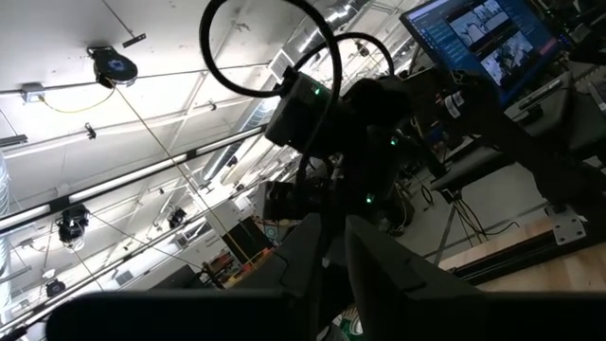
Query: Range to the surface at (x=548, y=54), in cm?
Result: 114.0 centimetres
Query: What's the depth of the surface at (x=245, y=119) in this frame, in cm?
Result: 454.6 centimetres
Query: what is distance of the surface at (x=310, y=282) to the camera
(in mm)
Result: 63 millimetres
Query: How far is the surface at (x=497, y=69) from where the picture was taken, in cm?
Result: 100.2 centimetres
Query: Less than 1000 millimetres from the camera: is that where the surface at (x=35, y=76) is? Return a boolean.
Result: false
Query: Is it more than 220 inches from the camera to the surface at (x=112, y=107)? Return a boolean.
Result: false
